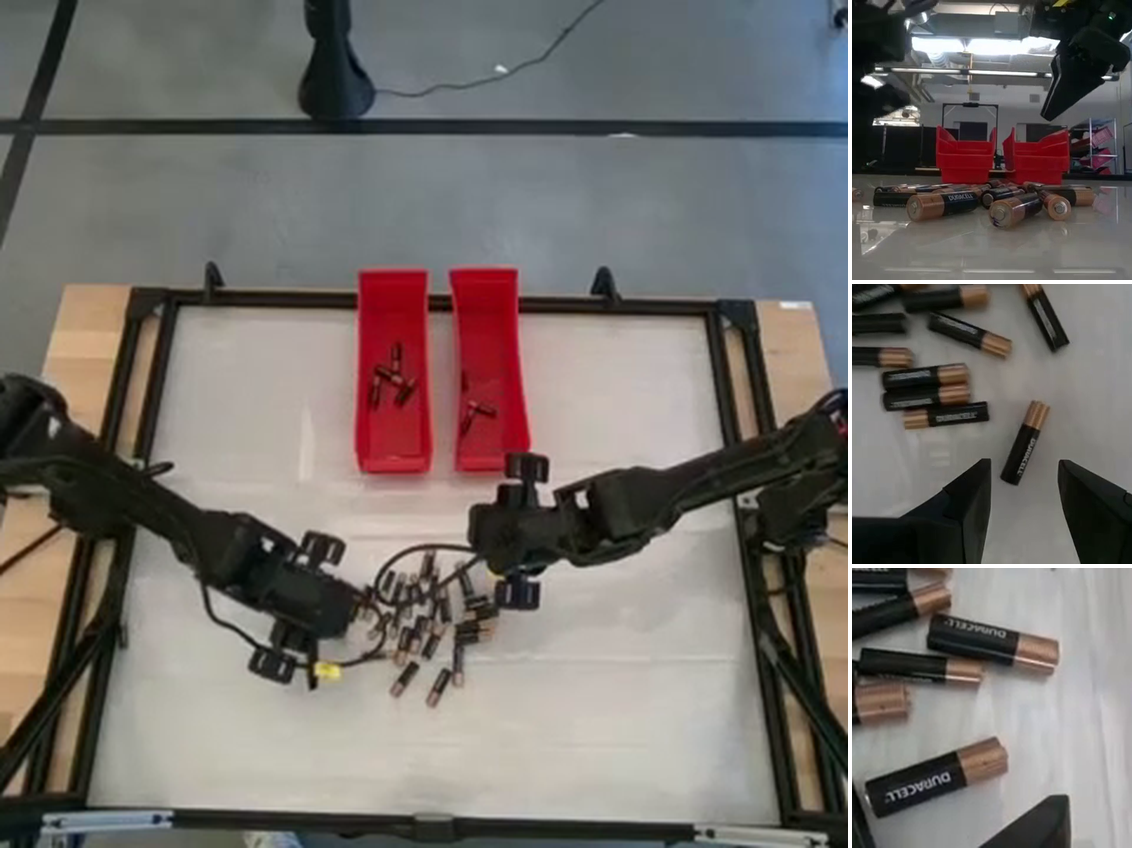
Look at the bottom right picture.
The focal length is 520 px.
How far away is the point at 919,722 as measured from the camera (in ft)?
0.666

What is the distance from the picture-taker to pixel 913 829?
19.4cm

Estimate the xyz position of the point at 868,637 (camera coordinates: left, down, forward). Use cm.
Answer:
(4.4, -2.6, 20.8)

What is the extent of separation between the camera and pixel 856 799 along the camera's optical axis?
7.36 inches

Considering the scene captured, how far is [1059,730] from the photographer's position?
0.674ft

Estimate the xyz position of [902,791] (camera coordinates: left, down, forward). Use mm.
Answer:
(29, 29, 185)

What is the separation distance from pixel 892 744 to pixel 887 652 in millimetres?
34

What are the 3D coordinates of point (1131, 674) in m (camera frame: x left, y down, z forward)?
(-0.058, -0.014, 0.212)

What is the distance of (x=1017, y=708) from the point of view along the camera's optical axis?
207mm

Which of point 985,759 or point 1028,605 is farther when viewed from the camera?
point 1028,605

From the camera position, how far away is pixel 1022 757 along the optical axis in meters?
0.202

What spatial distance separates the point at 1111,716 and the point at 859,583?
0.107 m

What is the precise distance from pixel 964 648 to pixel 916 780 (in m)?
0.051

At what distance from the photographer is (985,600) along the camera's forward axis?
21.5 cm

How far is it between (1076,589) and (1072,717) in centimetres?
5.5

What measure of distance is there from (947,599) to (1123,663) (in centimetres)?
7.4

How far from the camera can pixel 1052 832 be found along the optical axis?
0.277ft

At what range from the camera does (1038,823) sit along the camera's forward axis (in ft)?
0.290

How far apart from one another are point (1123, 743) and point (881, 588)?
0.110 meters
